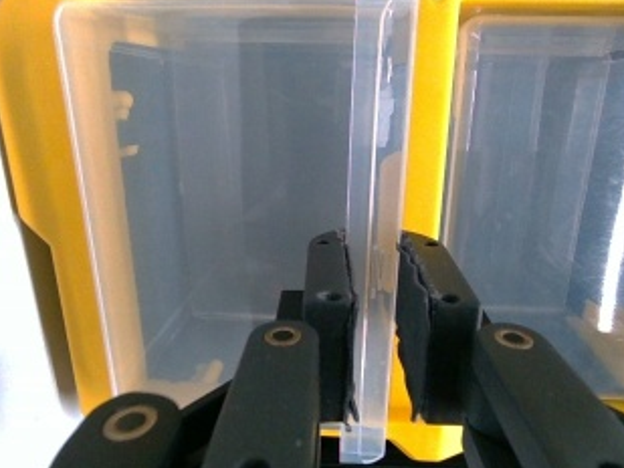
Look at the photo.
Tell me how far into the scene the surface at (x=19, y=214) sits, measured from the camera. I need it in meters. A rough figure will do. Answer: around 0.12 m
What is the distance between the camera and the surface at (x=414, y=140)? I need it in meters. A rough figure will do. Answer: around 0.12 m
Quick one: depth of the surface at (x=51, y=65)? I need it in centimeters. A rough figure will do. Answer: around 11 cm
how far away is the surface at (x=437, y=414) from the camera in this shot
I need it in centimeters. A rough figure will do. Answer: around 8 cm
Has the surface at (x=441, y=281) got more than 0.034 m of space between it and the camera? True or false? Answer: true
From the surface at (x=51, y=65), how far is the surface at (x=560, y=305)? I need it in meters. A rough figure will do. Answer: around 0.20 m
